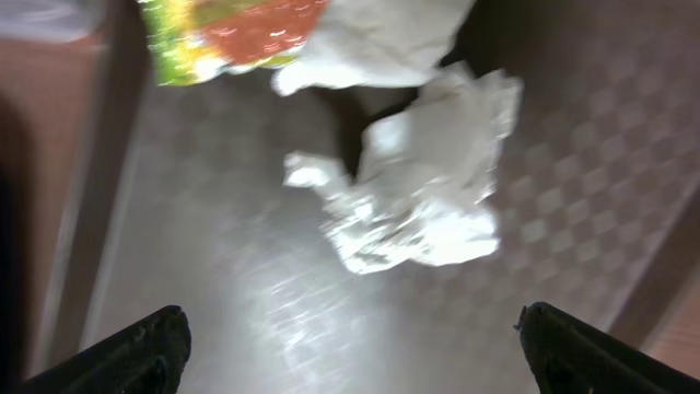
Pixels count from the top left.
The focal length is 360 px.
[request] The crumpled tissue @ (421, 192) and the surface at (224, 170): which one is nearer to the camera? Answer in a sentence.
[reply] The crumpled tissue @ (421, 192) is closest.
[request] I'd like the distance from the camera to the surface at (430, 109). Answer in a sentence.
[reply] It's about 15.1 centimetres away.
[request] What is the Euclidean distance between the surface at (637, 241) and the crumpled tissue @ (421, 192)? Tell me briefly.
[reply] Just about 14.9 centimetres.
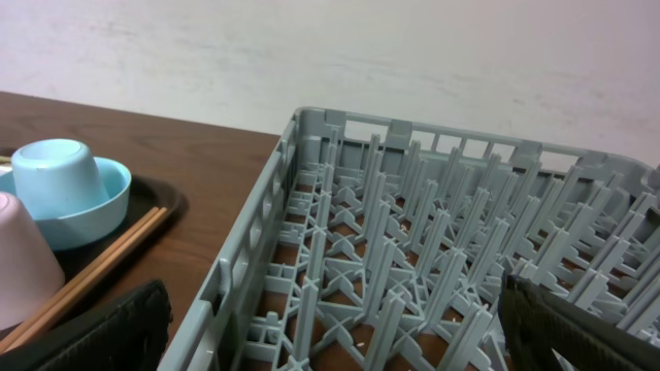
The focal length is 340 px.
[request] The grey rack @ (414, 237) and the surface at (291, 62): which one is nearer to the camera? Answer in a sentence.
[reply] The grey rack @ (414, 237) is closest.
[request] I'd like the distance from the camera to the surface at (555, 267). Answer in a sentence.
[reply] It's about 36.8 centimetres away.
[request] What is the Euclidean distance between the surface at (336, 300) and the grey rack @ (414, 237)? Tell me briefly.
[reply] Just about 12.7 centimetres.
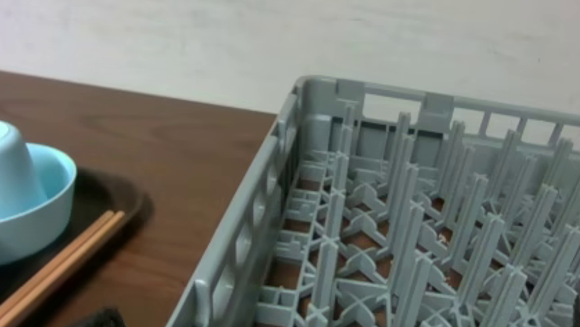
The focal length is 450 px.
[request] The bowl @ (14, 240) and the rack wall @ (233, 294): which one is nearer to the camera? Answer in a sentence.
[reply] The rack wall is closest.
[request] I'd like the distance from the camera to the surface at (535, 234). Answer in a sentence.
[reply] It's about 33.9 centimetres away.
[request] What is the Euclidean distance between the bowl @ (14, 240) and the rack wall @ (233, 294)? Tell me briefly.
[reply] Just about 17.7 centimetres.
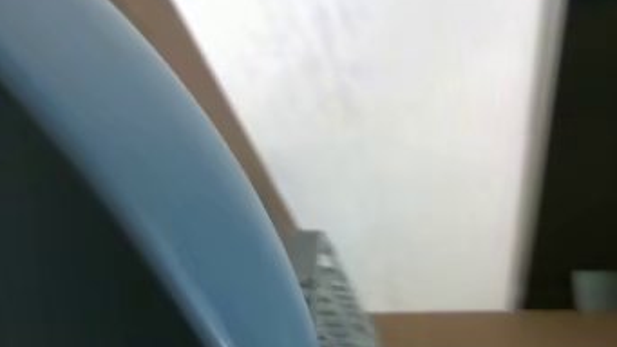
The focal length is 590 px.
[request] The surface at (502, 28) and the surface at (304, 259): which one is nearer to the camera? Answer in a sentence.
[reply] The surface at (502, 28) is closest.
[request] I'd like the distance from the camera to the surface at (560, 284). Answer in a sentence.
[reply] It's about 114.8 centimetres away.
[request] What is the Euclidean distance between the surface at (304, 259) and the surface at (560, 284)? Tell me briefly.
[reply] Just about 67.8 centimetres.
